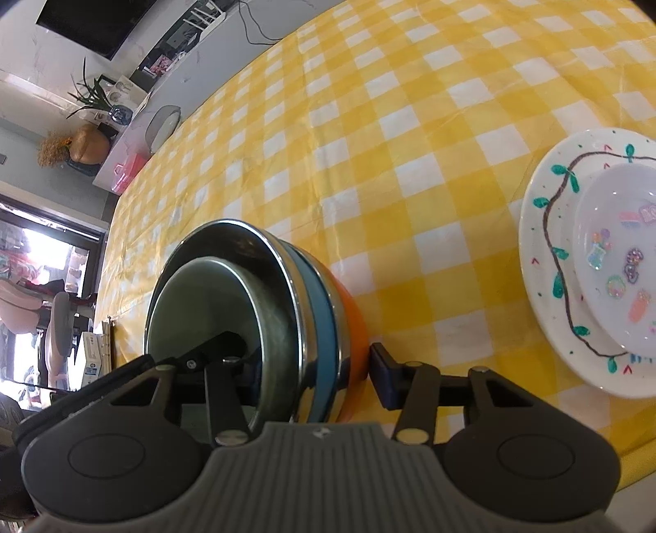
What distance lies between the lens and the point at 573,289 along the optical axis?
0.11 m

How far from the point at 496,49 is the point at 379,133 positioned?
0.456ft

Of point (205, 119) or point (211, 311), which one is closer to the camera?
point (211, 311)

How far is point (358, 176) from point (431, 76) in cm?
11.5

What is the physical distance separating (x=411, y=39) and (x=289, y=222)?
0.751 ft

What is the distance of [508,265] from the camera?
0.499 feet

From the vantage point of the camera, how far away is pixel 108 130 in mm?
1794

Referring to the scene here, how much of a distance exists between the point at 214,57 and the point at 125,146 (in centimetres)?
98.4

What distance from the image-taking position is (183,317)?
0.15 metres

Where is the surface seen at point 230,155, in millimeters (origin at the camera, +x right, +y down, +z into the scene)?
(-116, -150, 350)

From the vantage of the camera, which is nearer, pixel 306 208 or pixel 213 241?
pixel 213 241

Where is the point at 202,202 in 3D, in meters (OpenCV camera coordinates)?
(-0.154, -0.093, 0.360)

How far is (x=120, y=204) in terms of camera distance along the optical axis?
2.125 feet

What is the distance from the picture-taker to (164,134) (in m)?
1.27

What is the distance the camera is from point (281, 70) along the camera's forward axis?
34.8 centimetres

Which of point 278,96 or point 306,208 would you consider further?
point 278,96

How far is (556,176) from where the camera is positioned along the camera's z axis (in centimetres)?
12.6

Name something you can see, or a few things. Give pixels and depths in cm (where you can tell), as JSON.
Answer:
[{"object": "smaller white stickered dish", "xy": [615, 254]}, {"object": "vine", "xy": [555, 255], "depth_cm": 12.0}]
